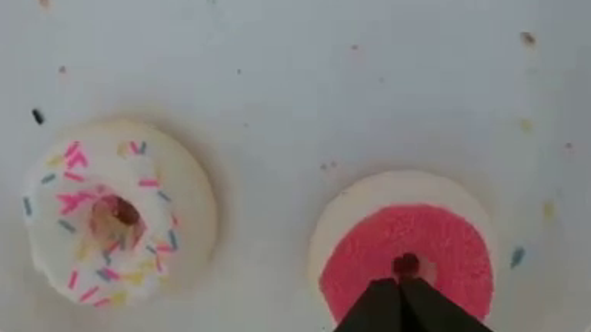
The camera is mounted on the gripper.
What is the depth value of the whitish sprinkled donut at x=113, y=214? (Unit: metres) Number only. 0.132
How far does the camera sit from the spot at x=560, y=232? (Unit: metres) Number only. 0.123
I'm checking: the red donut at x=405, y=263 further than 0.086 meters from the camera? Yes
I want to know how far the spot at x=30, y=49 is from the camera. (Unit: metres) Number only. 0.140
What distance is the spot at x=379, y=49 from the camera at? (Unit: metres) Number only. 0.129
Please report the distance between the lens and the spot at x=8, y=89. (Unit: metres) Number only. 0.142
